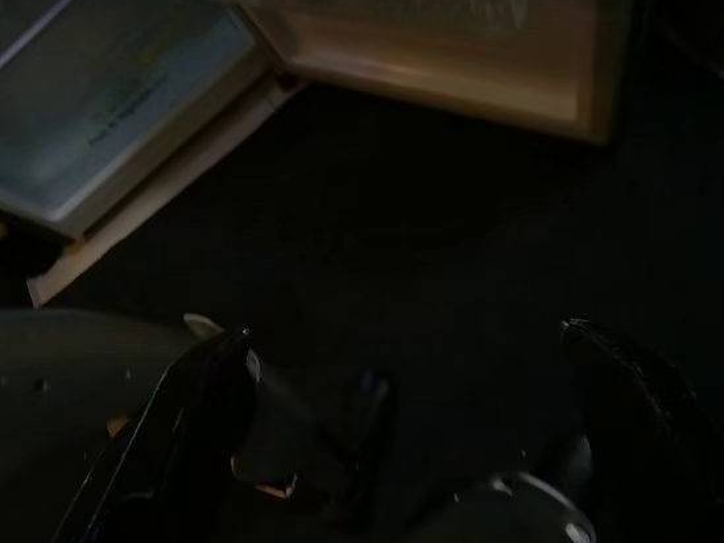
Depth-wise, the point at column 95, row 413 or the point at column 205, row 190: which comes first?
The point at column 95, row 413, I think.
Is the point at column 194, row 181 out past 2000 millimetres from the camera?
no
What's the depth of the point at column 273, row 450 in this frame (millimetres)?
439 millimetres, roughly.
Would you say the point at column 274, row 66 lies more than 550 millimetres from where the camera is?
yes
Depth to the point at column 89, row 421, please. I need it in millimetres.
Looks like 263 millimetres.
